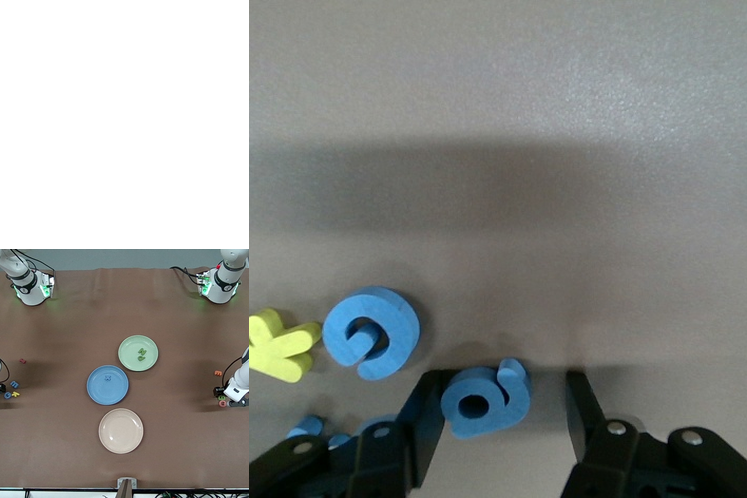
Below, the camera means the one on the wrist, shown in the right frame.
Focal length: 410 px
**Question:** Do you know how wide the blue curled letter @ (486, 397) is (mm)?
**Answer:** 33 mm, roughly.

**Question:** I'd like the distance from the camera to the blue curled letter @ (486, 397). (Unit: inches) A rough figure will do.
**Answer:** Roughly 6 in from the viewpoint.

